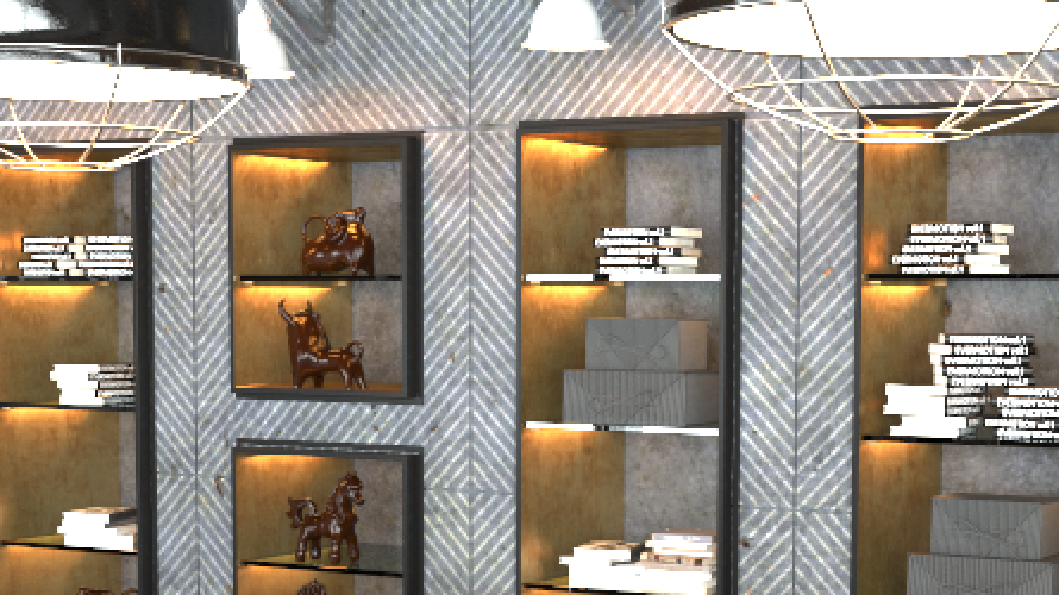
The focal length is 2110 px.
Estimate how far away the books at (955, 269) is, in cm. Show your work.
Edges: (901, 270), (1008, 268)
Real size ≈ 29.8 cm
Size in the image = √((1008 − 901)² + (270 − 268)²) = 107 px
Depth = focal length × real size ÷ size in the image = 2110 × 29.8 ÷ 107 = 587.6 cm
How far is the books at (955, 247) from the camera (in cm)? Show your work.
Edges: (904, 244), (1010, 250)
Real size ≈ 29.5 cm
Size in the image = √((1010 − 904)² + (250 − 244)²) = 106 px
Depth = focal length × real size ÷ size in the image = 2110 × 29.5 ÷ 106 = 587.2 cm
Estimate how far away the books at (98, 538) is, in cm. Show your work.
Edges: (61, 536), (136, 541)
Real size ≈ 26.5 cm
Size in the image = √((136 − 61)² + (541 − 536)²) = 75 px
Depth = focal length × real size ÷ size in the image = 2110 × 26.5 ÷ 75 = 745.5 cm
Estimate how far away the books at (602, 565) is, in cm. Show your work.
Edges: (566, 566), (637, 563)
Real size ≈ 21.9 cm
Size in the image = √((637 − 566)² + (566 − 563)²) = 71 px
Depth = focal length × real size ÷ size in the image = 2110 × 21.9 ÷ 71 = 650.8 cm
